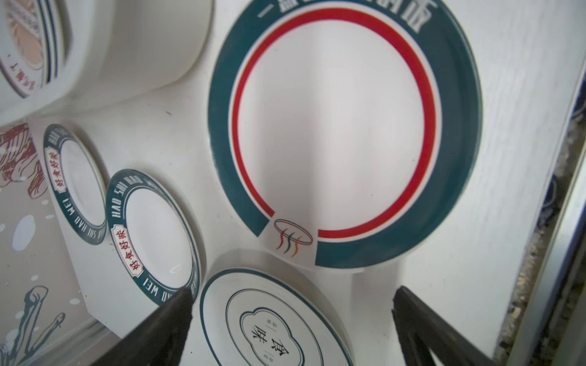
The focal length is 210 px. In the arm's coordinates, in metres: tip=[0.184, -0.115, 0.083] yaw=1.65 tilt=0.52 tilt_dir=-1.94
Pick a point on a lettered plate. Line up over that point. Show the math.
Lettered plate: pixel (345, 113)
Where the gripper would land: (332, 229)
Gap right in the image ≈ 0.004 m
Gap up in the image ≈ 0.078 m
Image right, in the arm's axes = (cos(yaw), sin(yaw)) = (cos(1.65), sin(1.65)) = (-0.079, 0.997)
Image up, in the arm's axes = (-sin(yaw), cos(yaw)) = (-0.997, -0.079)
Move = gap right × image right + gap up × image up = 0.004 × (-0.079, 0.997) + 0.078 × (-0.997, -0.079) = (-0.078, -0.002) m
New position = tip + move = (0.184, -0.115) + (-0.078, -0.002) = (0.106, -0.117) m
Length of the move = √((-0.078)² + (-0.002)²) = 0.078 m
Lined up already (within 0.02 m)? 0.078 ≥ 0.02, so no
